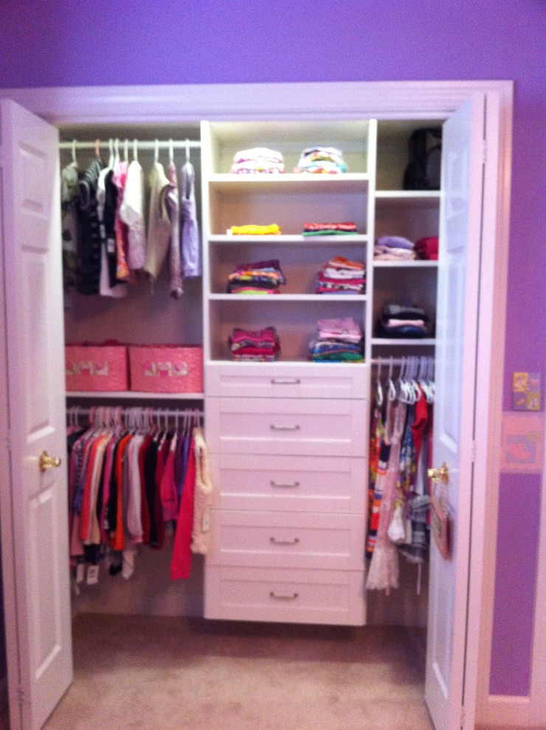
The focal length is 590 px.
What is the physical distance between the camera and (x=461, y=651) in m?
1.89

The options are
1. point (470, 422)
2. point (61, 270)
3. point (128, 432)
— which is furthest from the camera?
point (128, 432)

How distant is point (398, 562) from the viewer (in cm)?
289

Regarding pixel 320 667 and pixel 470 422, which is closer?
pixel 470 422

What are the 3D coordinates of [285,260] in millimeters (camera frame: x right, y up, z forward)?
(65, 527, 2990)

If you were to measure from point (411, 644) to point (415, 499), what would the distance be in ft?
2.57

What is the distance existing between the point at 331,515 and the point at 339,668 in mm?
691

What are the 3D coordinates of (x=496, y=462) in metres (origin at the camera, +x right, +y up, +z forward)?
(0.82, -0.36, 2.17)

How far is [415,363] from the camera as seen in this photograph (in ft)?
8.93

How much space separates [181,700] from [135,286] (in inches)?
75.4

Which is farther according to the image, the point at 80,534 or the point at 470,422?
the point at 80,534

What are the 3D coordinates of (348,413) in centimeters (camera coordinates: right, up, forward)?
(33, -21, 258)

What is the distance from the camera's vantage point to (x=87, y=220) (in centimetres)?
259

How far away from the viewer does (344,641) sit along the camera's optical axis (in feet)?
9.36

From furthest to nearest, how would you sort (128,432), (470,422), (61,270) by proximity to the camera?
(128,432), (61,270), (470,422)

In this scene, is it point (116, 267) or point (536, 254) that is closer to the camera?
point (536, 254)

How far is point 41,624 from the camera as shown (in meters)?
2.13

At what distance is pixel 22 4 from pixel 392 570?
2.70 m

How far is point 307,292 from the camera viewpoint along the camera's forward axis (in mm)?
2990

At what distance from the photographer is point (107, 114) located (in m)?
2.17

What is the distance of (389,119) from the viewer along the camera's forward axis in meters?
2.12

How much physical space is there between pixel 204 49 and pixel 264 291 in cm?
100

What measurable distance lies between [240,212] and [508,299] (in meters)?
1.41
